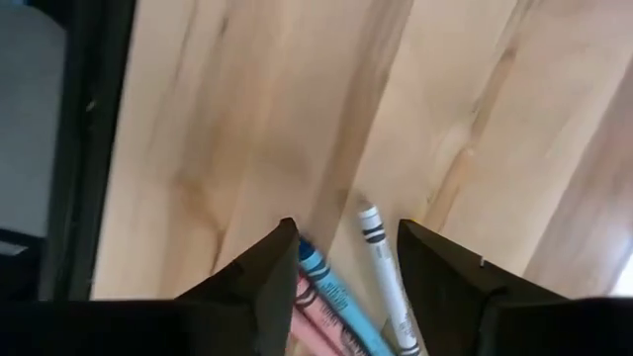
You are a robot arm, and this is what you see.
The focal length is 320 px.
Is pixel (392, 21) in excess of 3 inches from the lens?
Yes.

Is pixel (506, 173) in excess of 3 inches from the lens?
Yes.

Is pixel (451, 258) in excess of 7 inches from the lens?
No.

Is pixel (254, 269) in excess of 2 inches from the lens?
Yes.

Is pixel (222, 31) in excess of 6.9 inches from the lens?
No.

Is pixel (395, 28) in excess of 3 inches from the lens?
Yes.

